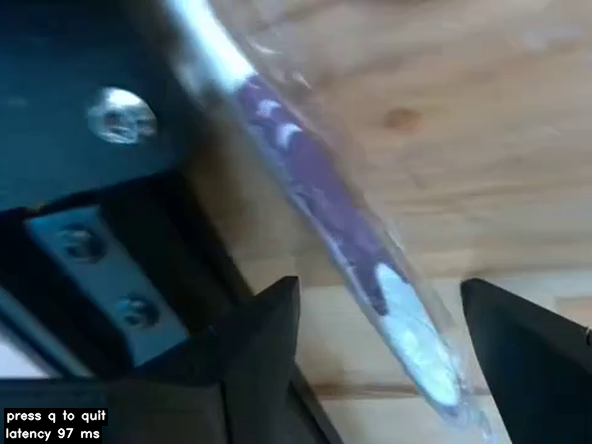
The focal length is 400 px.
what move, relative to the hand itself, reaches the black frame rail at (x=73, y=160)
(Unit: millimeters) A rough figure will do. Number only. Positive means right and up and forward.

-57, 43, -29

